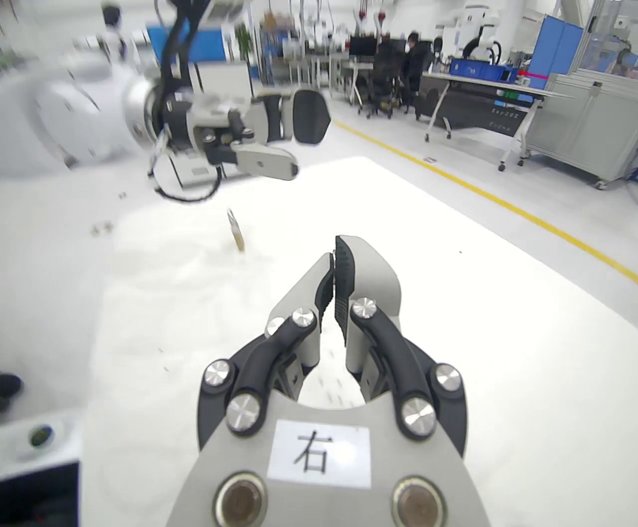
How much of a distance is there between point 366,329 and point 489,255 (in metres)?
0.366

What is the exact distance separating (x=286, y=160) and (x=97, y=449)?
1.067 feet

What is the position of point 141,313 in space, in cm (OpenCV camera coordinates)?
(-25.1, 8.4, 31.2)

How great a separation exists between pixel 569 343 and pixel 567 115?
2960mm

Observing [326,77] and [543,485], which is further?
[326,77]

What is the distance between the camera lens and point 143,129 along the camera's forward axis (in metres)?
0.217

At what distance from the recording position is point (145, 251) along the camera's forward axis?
410 mm

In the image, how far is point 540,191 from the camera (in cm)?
190.3

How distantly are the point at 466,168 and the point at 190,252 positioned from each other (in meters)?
2.618

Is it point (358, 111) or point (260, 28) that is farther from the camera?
point (260, 28)

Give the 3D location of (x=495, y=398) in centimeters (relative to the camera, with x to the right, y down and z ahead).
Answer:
(16.5, 14.0, 21.6)

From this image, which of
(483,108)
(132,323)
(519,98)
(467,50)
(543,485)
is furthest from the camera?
(467,50)

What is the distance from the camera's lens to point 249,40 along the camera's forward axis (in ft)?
15.069

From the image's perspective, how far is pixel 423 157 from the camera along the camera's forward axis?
8.264 feet

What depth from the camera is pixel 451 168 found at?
2296 millimetres

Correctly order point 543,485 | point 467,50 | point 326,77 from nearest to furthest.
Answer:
point 543,485 < point 467,50 < point 326,77

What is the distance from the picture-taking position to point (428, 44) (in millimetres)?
3364

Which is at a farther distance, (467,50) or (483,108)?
(467,50)

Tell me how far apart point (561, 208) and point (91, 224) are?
3.572 m

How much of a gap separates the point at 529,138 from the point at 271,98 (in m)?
3.205

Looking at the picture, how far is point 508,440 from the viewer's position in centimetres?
19.0

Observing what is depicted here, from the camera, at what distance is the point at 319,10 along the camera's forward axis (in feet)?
15.310

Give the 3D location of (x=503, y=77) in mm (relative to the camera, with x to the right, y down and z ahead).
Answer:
(1704, -1658, 2098)
